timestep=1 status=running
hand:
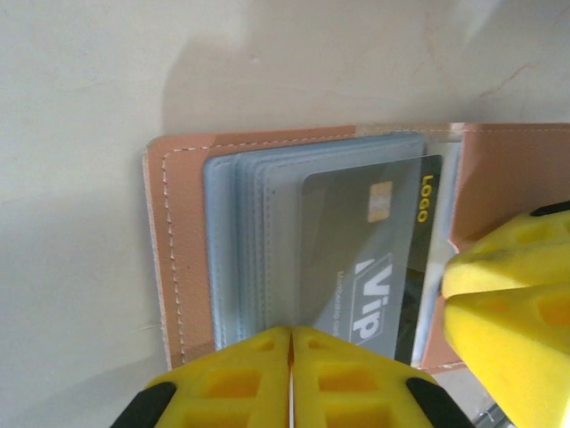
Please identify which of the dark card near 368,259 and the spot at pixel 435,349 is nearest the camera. dark card near 368,259
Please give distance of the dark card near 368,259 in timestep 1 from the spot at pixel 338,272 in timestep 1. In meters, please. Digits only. 0.012
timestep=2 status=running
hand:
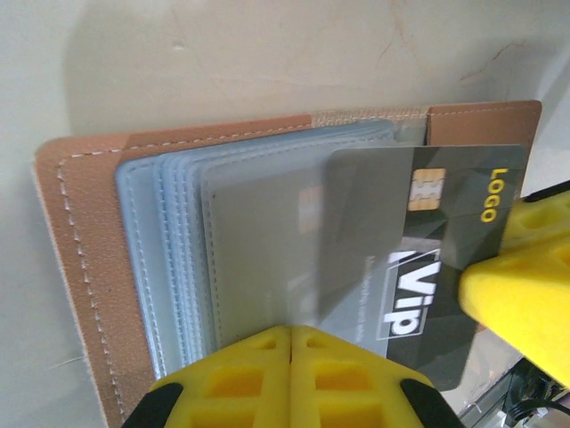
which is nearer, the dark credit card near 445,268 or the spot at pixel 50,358 spot at pixel 50,358
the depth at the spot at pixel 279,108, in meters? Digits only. 0.084
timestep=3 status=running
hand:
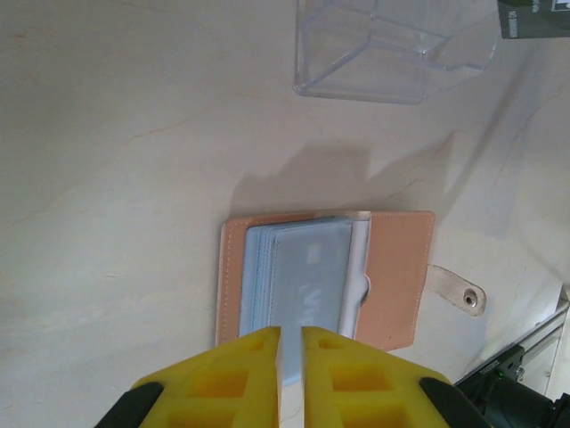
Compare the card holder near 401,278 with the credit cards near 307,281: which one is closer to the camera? credit cards
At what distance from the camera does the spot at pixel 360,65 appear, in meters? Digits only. 0.200
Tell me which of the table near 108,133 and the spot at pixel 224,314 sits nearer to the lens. table near 108,133
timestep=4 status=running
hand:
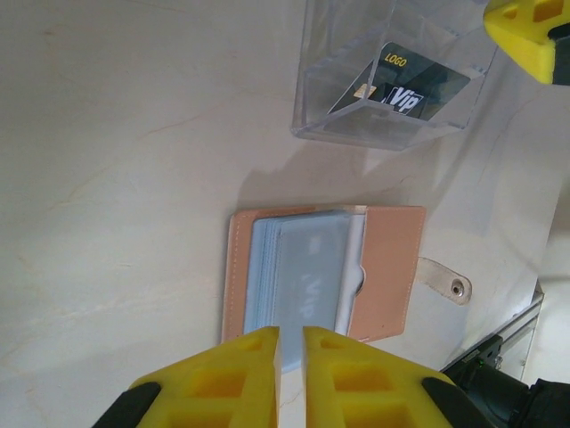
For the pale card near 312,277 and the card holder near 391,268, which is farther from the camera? card holder
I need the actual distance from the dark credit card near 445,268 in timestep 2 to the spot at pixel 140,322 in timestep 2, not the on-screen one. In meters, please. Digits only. 0.081
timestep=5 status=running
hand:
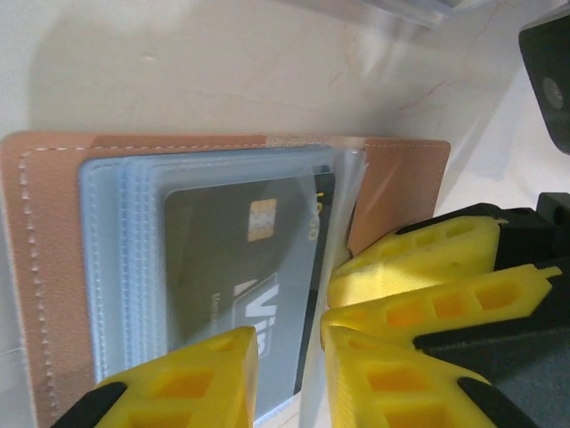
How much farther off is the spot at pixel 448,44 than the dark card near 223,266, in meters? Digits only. 0.059
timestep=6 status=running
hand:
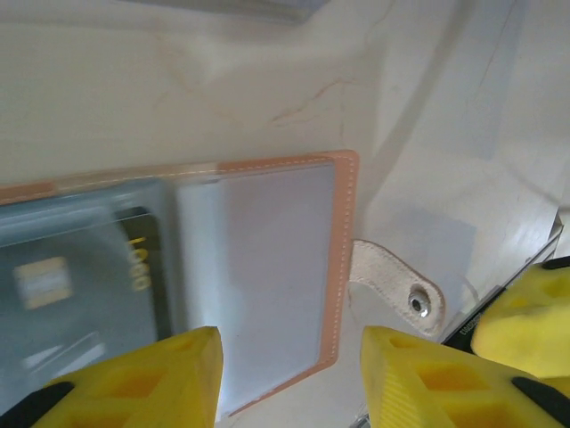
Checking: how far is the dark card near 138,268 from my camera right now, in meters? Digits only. 0.090
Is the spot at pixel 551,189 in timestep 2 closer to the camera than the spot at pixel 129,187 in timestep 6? nope
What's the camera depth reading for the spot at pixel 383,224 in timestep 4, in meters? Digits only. 0.242
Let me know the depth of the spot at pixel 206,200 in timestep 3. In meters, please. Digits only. 0.163
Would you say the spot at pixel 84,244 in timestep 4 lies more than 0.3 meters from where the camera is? nope
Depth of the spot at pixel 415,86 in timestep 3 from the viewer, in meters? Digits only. 0.233
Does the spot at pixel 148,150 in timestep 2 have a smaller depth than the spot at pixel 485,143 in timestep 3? yep
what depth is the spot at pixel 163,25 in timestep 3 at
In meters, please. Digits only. 0.135
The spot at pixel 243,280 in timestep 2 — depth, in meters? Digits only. 0.077
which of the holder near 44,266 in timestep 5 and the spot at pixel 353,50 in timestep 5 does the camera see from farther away spot at pixel 353,50 in timestep 5
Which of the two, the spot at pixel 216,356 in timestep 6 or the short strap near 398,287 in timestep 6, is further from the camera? short strap near 398,287 in timestep 6
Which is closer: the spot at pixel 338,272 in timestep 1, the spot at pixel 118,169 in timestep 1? spot at pixel 118,169 in timestep 1
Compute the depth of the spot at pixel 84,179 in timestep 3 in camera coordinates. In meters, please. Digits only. 0.131
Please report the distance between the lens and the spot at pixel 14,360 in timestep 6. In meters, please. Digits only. 0.078
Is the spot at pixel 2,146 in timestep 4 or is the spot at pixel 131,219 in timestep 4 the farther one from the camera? spot at pixel 131,219 in timestep 4
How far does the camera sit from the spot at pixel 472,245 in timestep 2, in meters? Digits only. 0.099
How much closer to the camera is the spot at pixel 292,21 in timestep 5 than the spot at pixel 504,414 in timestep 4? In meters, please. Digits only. 0.301
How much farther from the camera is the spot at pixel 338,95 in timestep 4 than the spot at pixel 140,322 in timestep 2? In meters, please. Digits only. 0.130
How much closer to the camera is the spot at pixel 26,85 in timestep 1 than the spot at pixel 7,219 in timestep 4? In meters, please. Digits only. 0.061
